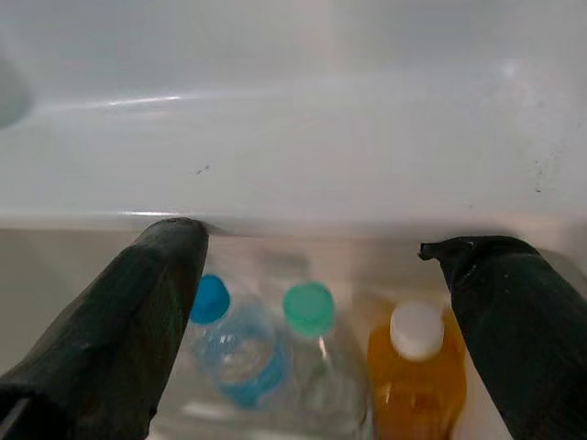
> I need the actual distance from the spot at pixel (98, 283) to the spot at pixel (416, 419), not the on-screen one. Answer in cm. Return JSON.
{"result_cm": 21.4}
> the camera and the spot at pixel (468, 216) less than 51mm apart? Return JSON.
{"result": false}
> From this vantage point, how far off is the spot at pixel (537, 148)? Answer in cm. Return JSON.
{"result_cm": 9.6}
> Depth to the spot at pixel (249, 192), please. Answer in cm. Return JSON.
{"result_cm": 10.3}
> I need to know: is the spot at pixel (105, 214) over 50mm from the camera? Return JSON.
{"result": true}
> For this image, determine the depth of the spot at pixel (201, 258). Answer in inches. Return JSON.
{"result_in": 3.6}
